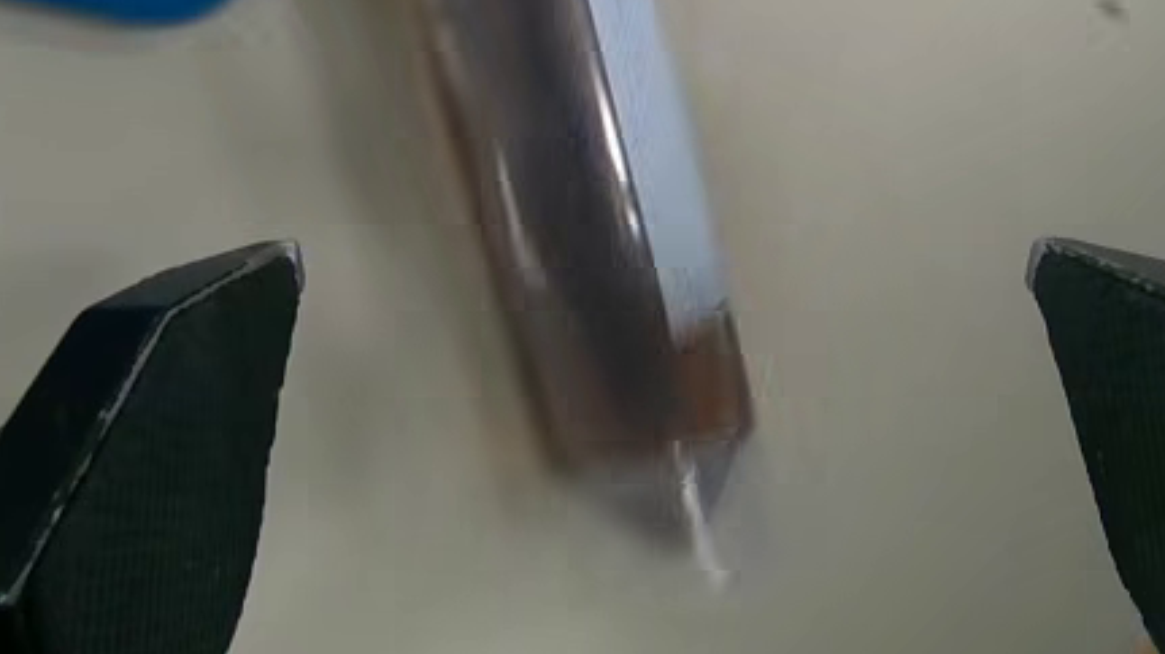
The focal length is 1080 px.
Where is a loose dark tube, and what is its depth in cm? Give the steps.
Location: (552, 155)
Edges: (451, 132), (675, 78)
Apparent span = √((675 − 451)² + (132 − 78)²) = 230 px
Physical span ≈ 2.8 cm
Distance from the camera = focal length × physical span ÷ apparent span = 1080 × 2.8 ÷ 230 = 13.1 cm
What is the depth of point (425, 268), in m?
0.15
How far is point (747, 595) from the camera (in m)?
0.15
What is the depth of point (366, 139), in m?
0.15
